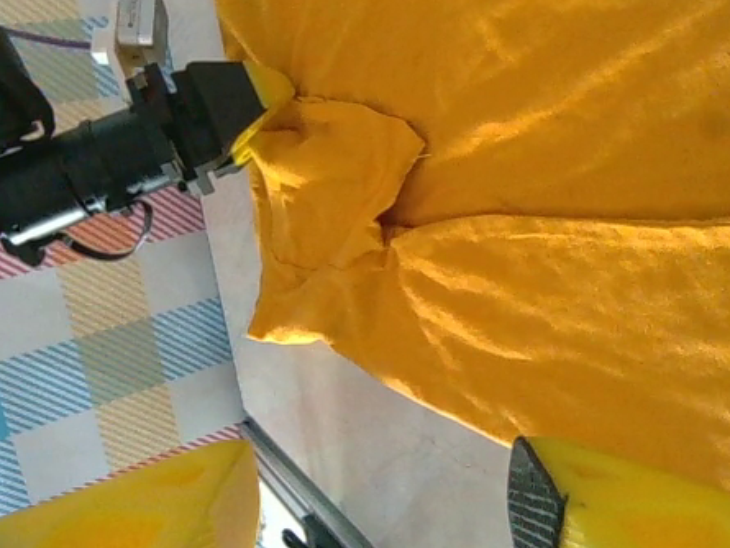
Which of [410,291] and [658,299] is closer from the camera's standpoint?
[658,299]

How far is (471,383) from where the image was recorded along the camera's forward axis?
1.121 ft

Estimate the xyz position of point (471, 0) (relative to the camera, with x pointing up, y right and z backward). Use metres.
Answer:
(0.117, 0.046, -0.267)

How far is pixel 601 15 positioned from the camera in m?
0.215

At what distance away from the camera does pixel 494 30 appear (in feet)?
0.856

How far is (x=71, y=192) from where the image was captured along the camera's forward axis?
1.281ft

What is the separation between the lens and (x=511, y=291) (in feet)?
0.971

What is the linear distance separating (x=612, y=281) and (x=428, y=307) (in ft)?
0.425

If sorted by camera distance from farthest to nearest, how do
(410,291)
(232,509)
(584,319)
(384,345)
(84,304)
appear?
1. (84,304)
2. (384,345)
3. (410,291)
4. (584,319)
5. (232,509)

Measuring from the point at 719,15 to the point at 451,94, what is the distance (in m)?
0.131

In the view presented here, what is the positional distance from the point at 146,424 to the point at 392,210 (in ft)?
1.846

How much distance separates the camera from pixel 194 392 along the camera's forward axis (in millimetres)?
827

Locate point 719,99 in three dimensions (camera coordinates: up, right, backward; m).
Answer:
(0.053, 0.107, -0.189)

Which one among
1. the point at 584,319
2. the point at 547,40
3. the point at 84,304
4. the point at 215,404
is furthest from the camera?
the point at 215,404

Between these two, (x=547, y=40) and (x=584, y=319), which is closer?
(x=547, y=40)

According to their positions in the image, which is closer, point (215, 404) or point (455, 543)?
point (455, 543)

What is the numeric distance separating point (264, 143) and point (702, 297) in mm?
295

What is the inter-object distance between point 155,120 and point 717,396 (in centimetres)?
32.0

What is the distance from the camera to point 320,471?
2.016ft

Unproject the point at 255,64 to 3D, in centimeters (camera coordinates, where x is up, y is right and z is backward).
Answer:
(13.4, -7.0, -40.5)

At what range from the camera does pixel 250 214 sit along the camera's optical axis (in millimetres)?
592

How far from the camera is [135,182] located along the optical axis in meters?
0.400

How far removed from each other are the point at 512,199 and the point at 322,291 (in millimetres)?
205
